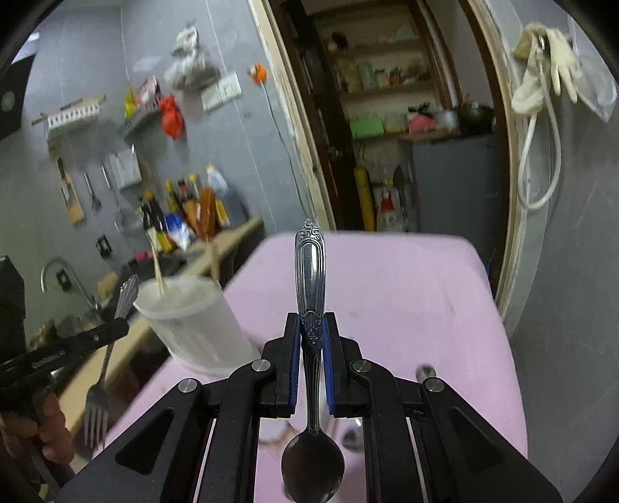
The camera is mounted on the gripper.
Judging from the image, how far is the point at (373, 170) from the ornate spoon at (310, 279)? Not visible? Then just say NOT_FOUND. -> 1.93 meters.
